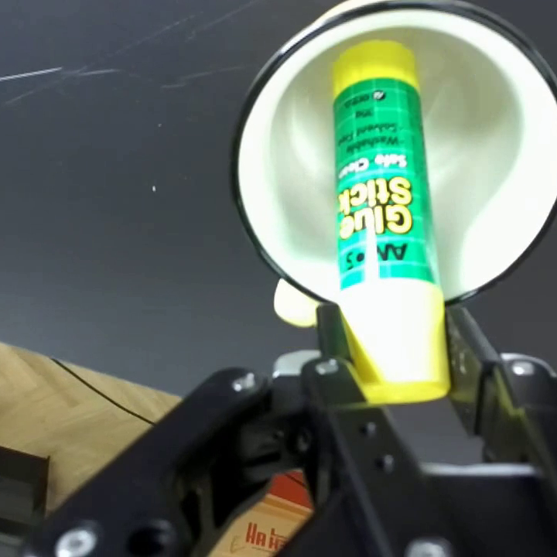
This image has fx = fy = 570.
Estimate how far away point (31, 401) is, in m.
1.43
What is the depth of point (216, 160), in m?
0.26
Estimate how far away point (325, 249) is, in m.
0.19
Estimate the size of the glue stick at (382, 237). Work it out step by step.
Real size ≈ 11.3 cm
Endpoints: (360, 43), (402, 402)
Apparent size = √((402 - 360)² + (402 - 43)²) = 361 px
